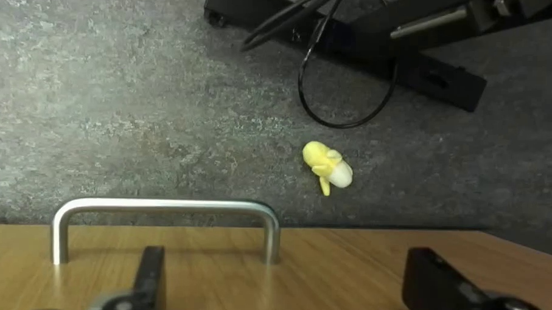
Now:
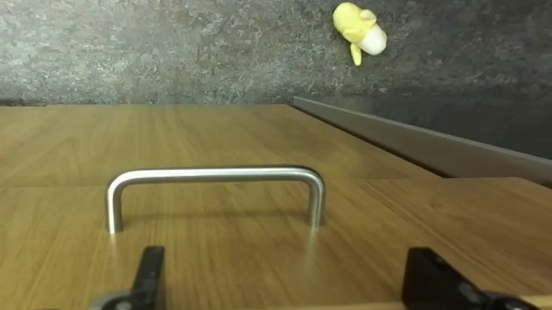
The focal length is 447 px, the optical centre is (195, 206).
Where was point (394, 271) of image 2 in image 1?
moved
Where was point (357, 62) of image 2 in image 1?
[326, 193]
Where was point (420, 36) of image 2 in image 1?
[383, 171]
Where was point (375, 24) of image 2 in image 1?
[341, 161]
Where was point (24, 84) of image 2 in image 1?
[8, 204]
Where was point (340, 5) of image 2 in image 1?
[309, 143]
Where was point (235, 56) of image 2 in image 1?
[212, 184]
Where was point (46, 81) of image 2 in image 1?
[30, 201]
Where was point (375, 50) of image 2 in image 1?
[342, 184]
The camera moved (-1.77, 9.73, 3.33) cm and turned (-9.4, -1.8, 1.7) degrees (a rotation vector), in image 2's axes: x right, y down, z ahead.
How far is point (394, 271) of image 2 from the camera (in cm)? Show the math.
Match in image 1: it moved, so can't triangulate
Estimated depth ~ 18.1 cm
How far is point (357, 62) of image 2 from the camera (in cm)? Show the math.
Match in image 1: (326, 193)
Lens distortion: small
Without the rotation = (326, 193) rotated by (9.4, 1.8, -1.7) degrees = (343, 114)
Shift in y = 114 - 62 = 52 px
Pixels from centre = 114 - 206 = -92 px
Depth = (focal length * move down - pixels from centre * move ahead) / shift = (447 * 9.73 - (-92) * 3.33) / 52 = (4349.31 - (-306.36)) / 52 = 4655.67 / 52 = 89.5 cm
